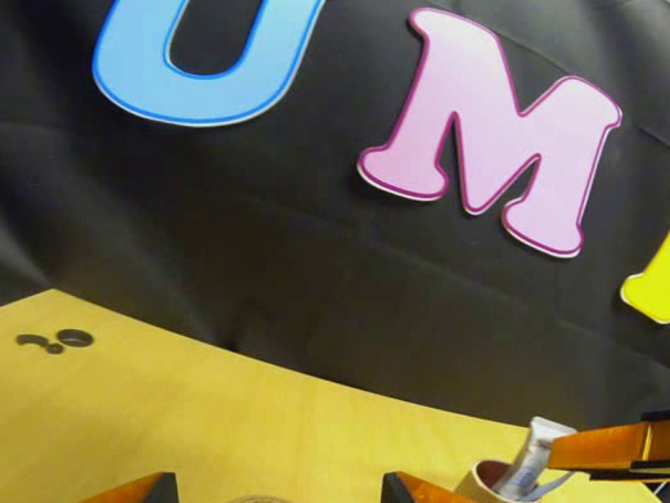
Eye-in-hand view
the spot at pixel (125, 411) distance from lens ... 0.334 meters.
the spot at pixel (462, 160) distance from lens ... 0.520 meters.
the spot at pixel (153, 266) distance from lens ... 0.539 meters.
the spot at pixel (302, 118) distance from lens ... 0.501 meters.
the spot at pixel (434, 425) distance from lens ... 0.556 meters.
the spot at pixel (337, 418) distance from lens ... 0.484 meters.
